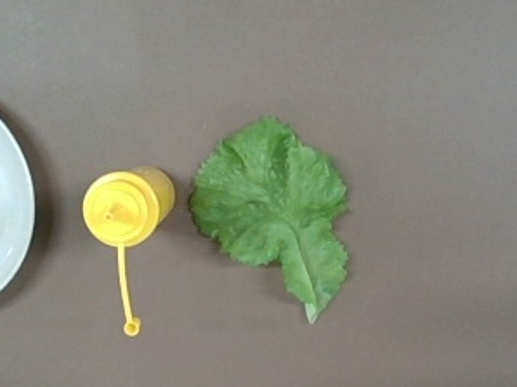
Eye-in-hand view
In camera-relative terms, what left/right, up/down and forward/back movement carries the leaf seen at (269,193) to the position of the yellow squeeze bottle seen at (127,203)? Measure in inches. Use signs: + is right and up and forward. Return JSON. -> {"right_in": -3.5, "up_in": -0.9, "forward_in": -5.3}
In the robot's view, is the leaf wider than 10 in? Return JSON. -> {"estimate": false}
